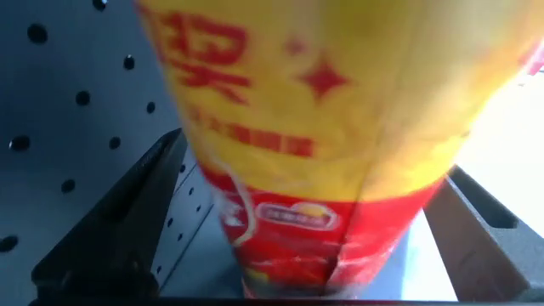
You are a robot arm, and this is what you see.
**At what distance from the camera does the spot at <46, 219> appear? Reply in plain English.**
10.6 cm.

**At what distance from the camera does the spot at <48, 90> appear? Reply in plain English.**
9.4 cm.

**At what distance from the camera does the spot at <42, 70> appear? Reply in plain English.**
9.1 cm.

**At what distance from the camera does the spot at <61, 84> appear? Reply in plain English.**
9.7 cm.

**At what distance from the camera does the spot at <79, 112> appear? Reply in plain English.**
10.6 cm.

